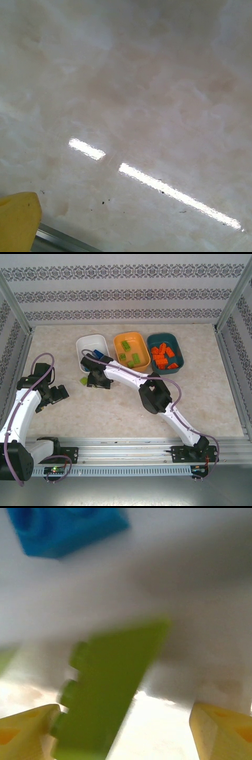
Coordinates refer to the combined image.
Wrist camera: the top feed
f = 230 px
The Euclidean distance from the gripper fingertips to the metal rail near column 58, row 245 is 18.2 cm.
